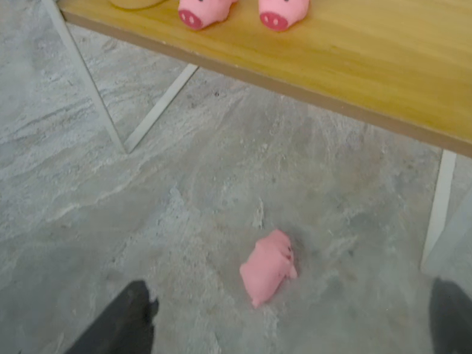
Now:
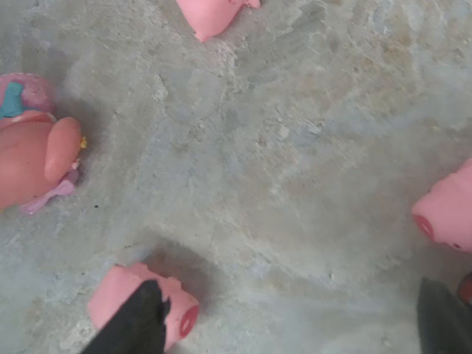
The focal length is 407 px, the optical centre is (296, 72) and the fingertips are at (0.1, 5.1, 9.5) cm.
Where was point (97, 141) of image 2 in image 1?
out of view
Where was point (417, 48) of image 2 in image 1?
[414, 321]
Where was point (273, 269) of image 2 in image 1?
out of view
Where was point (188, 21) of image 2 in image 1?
[247, 291]
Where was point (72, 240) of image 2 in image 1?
out of view
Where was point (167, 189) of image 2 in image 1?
out of view
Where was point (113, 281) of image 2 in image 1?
out of view
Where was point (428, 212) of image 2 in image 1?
out of view
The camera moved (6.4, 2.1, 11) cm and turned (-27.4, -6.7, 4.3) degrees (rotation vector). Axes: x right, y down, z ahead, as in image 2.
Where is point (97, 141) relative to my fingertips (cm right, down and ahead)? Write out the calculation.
Match in image 1: out of view, so can't triangulate
Estimated depth ≈ 22.4 cm
Right of the camera ≈ -10.9 cm
Down from the camera ≈ 3.5 cm
From the fingertips = (right, down, depth) − fingertips = (-10.9, 3.5, 22.4) − (0.1, 5.1, 9.5) = (-11.0, -1.6, 12.9) cm
Would the fingertips close on that exact spot? no
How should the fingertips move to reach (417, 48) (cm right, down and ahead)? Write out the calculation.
Match in image 1: (414, 321)
Lens distortion: small, but non-square pixels can throw off triangulation
Estimated depth ≈ 21.1 cm
Right of the camera = (x − centre x) × depth ÷ focal length = (417 − 296) × 21.1 ÷ 407 = 6.3 cm
Down from the camera = (y − centre y) × depth ÷ focal length = (48 − 72) × 21.1 ÷ 407 = -1.2 cm
From the fingertips = (right, down, depth) − fingertips = (6.3, -1.2, 21.1) − (0.1, 5.1, 9.5) = (6.2, -6.3, 11.6) cm
Would the fingertips close on that exact spot? no
